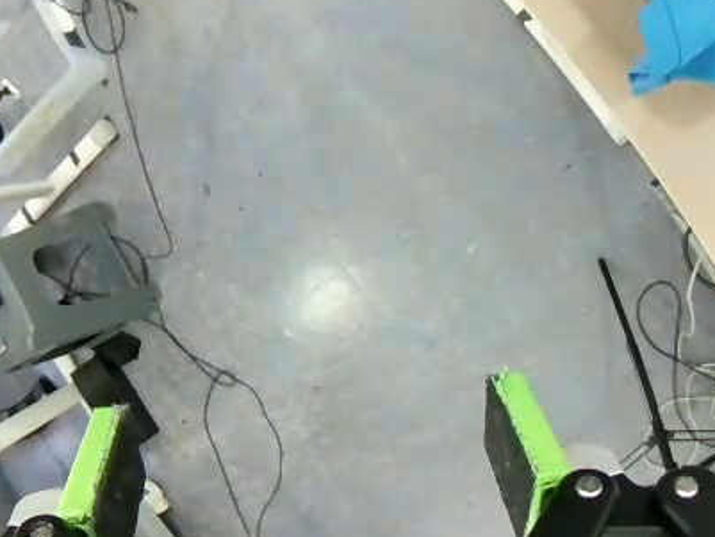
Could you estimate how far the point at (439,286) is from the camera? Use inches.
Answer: 56.2
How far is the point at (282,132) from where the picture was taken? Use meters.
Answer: 1.444
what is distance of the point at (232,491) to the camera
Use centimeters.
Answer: 171.1
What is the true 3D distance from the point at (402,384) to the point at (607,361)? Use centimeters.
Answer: 47.6
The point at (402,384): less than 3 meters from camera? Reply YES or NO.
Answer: YES
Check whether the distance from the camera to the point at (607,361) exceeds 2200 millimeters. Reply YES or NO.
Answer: NO
